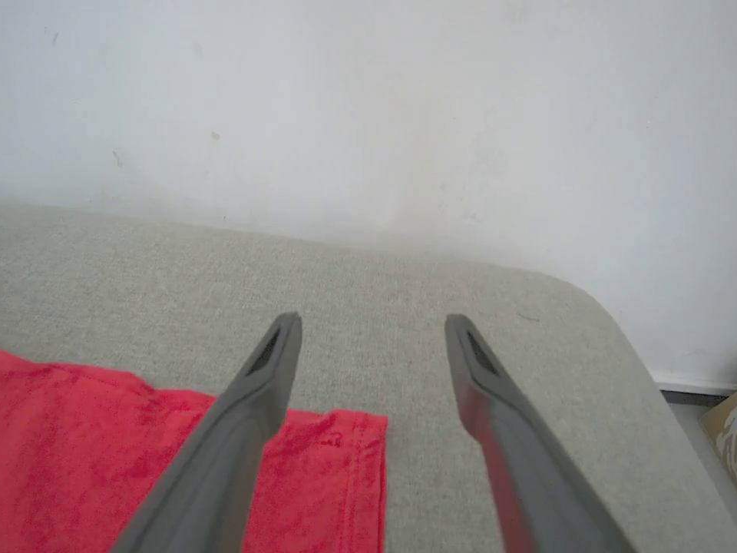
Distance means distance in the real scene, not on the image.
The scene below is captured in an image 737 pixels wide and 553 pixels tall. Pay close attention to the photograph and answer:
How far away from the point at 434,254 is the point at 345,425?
34.2cm

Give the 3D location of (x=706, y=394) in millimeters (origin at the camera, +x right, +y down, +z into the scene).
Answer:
(645, 225, 692)

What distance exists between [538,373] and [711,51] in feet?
1.147

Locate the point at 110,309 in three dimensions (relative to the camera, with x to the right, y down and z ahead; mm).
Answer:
(-182, 23, 267)

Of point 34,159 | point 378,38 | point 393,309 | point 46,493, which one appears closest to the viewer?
point 46,493

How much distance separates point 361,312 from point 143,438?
0.544 feet

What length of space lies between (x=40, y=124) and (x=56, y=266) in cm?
25.7

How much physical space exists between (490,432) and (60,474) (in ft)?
0.715

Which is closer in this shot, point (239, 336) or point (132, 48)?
point (239, 336)

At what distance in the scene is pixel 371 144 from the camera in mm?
426

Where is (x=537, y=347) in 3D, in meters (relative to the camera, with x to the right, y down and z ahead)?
(0.141, 0.059, 0.314)

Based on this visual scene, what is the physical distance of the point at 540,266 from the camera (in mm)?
528

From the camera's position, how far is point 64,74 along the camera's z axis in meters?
0.391

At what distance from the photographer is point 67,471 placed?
185 mm

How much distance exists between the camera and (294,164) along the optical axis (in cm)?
44.9

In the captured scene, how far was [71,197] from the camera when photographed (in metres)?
0.496

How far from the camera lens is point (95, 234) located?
1.112 feet

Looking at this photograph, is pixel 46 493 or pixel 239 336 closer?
pixel 46 493

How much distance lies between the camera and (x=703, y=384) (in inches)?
26.87

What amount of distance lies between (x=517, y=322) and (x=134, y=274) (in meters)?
0.321

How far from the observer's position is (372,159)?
1.437ft

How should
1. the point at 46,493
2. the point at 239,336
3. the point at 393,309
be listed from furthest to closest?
the point at 393,309 → the point at 239,336 → the point at 46,493

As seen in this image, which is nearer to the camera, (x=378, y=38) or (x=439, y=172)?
(x=378, y=38)
